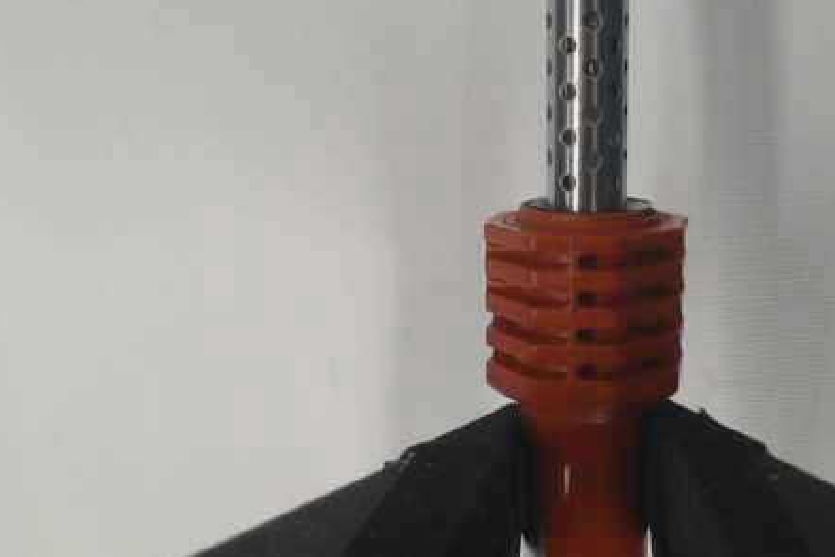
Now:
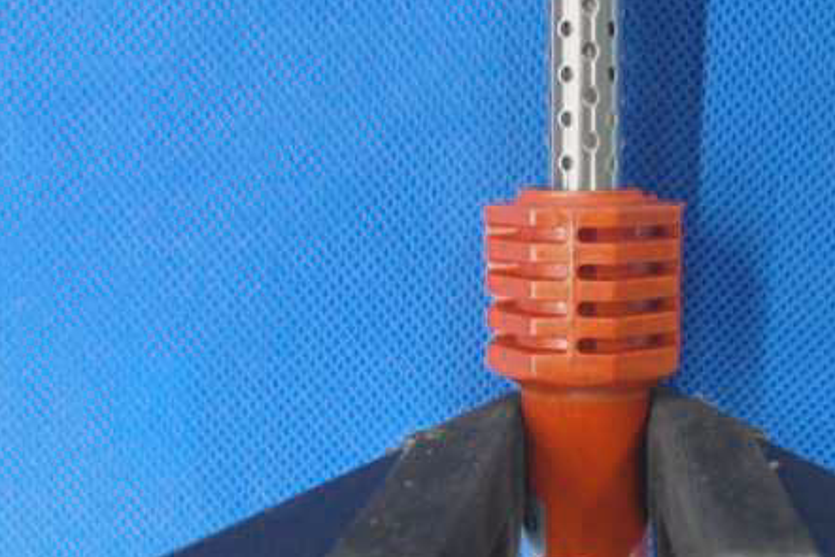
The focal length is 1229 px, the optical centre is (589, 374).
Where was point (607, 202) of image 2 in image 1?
moved
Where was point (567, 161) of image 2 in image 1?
moved
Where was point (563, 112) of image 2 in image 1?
moved
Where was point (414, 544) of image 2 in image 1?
on the gripper
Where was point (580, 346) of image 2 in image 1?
moved
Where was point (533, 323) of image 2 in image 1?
moved
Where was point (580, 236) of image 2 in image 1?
moved
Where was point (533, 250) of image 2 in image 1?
moved
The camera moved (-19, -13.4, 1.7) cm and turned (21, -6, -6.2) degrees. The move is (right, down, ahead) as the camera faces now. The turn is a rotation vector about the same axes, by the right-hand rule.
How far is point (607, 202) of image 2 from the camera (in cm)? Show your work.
In image 1: it moved, so can't triangulate
Estimated depth ≈ 14.7 cm
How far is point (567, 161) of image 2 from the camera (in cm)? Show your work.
In image 1: it moved, so can't triangulate
Estimated depth ≈ 15.1 cm
